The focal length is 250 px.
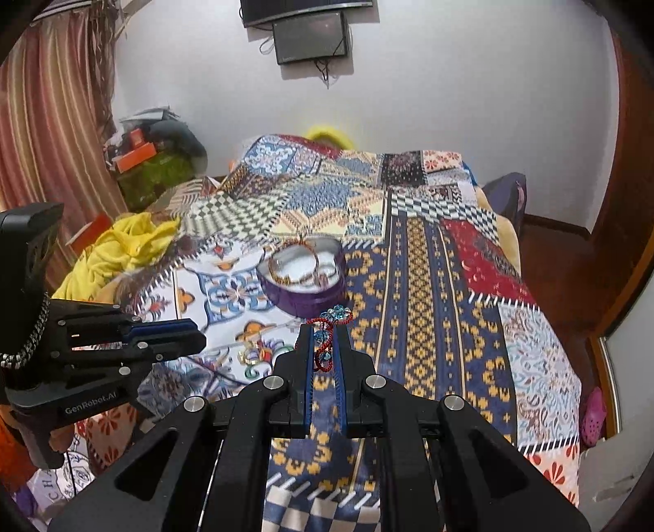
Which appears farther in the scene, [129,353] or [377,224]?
[377,224]

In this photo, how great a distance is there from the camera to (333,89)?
1168 millimetres

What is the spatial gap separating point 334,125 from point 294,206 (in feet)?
3.79

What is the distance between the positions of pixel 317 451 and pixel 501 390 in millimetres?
150

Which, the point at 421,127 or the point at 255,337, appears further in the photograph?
the point at 421,127

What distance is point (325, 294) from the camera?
228mm

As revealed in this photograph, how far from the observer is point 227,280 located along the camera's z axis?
11.81 inches

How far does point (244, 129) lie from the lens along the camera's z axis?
141.7cm

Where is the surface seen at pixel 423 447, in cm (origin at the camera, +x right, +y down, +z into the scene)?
(2.4, 4.4, 4.7)

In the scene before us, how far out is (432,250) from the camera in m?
0.30

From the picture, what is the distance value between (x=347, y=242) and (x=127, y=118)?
73.34 inches

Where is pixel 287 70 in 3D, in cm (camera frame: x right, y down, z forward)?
(-21.1, -112.1, 112.5)

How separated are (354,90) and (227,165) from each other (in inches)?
39.80

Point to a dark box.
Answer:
(311, 35)

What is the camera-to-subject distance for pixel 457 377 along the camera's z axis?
0.545 feet

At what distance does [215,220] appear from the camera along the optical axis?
1.521 feet

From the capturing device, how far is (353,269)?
295 mm

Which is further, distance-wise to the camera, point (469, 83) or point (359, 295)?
point (469, 83)
